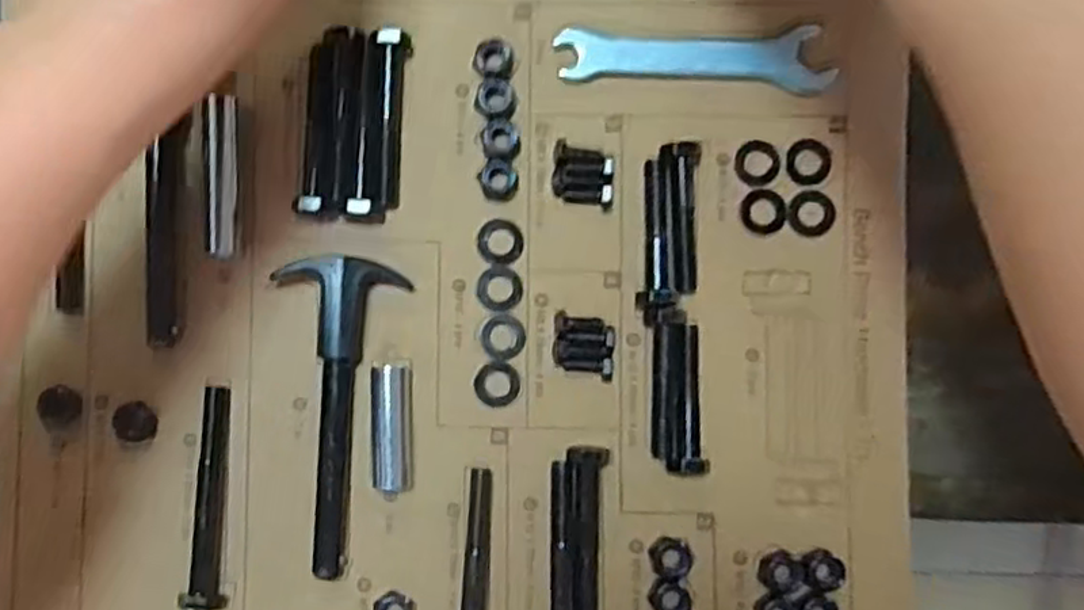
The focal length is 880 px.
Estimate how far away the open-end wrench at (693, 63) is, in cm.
36.6
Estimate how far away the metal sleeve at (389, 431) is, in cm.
36.4
